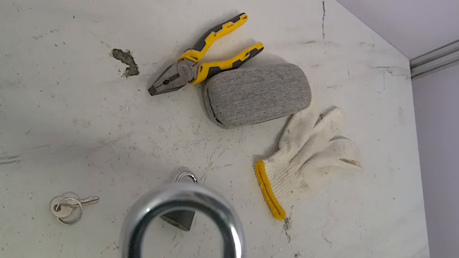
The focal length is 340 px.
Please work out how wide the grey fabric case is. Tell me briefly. Roughly 2.2 inches.
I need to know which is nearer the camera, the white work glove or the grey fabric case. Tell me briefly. Going with the grey fabric case.
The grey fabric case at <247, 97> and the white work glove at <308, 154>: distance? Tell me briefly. Looks like 5.1 inches.
